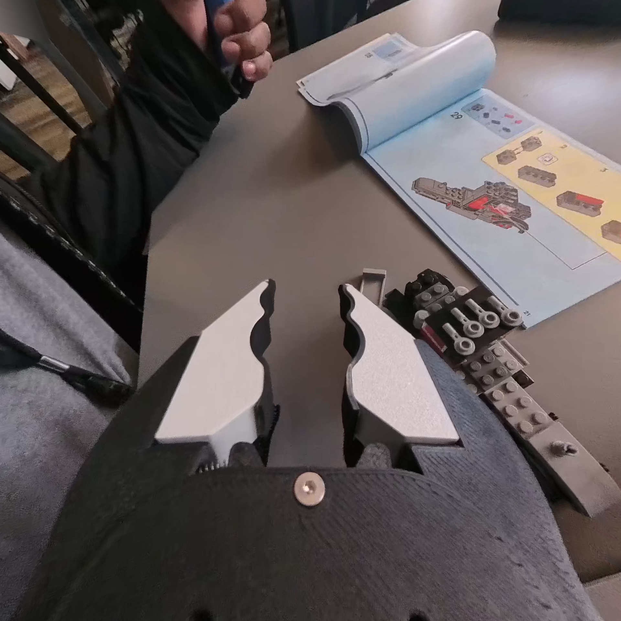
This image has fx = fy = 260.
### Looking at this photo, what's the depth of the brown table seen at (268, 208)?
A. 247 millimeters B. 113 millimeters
A.

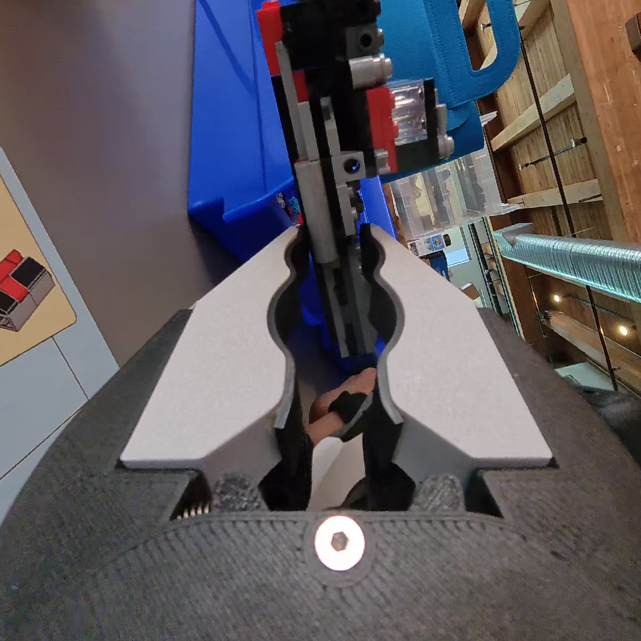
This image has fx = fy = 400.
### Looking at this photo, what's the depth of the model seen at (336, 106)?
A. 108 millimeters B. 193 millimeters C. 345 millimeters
A.

